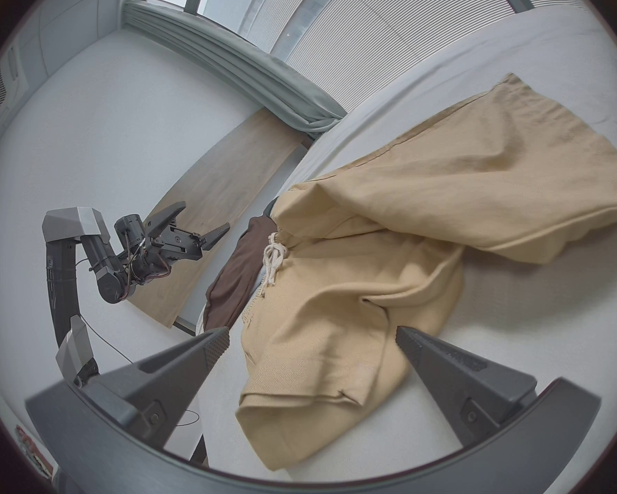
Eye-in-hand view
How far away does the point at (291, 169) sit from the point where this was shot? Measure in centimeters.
~111.1cm
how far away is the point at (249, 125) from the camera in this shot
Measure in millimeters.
~1002mm
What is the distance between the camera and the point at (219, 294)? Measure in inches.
~17.6in
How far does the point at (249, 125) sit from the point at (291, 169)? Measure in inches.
~16.4in
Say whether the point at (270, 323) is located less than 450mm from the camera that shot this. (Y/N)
Y
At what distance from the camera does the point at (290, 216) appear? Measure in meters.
~0.216m
